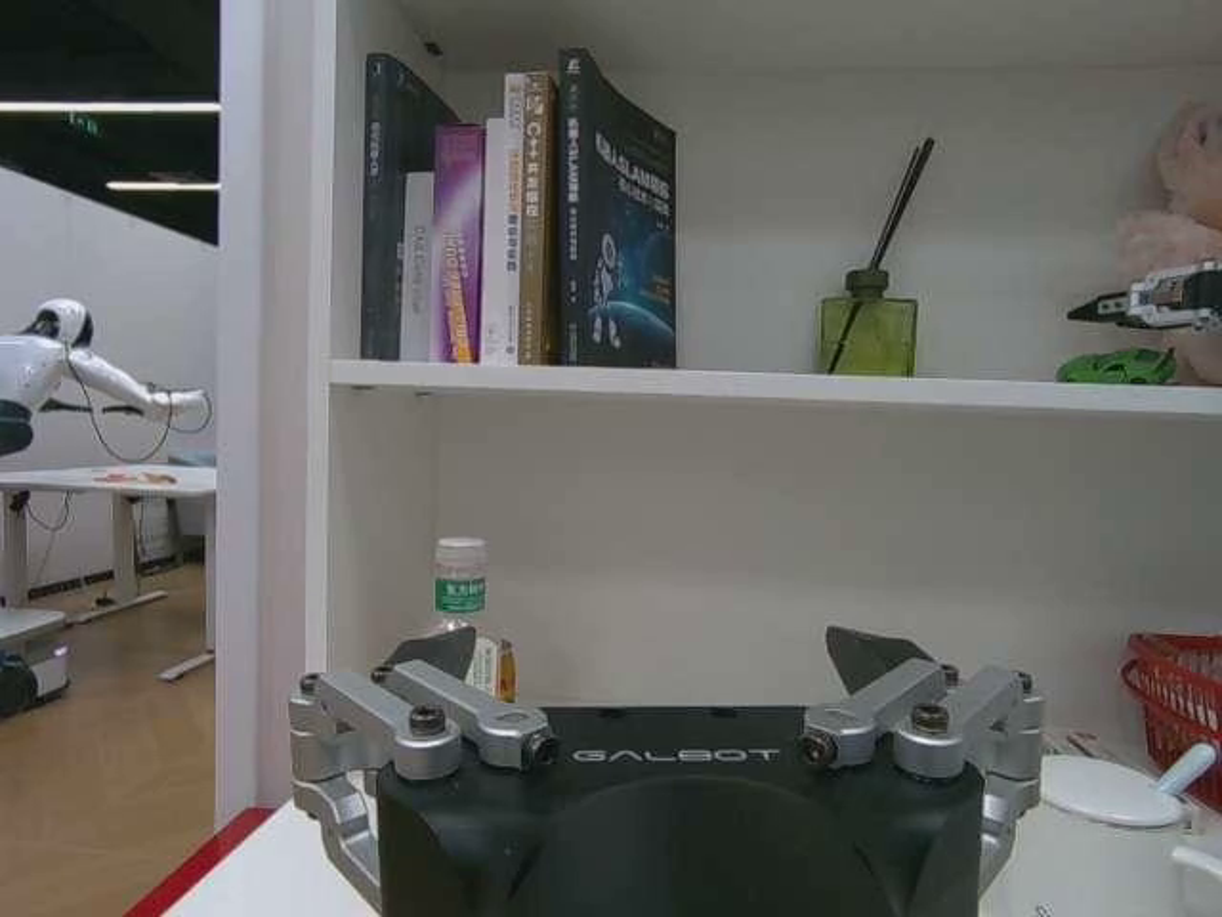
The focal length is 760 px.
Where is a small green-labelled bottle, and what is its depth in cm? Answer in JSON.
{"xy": [867, 329], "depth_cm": 72.8}
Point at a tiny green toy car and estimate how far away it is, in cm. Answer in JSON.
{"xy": [1127, 367], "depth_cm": 58.8}
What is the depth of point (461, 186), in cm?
62.9
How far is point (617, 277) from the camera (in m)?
0.660
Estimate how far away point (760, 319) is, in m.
0.774
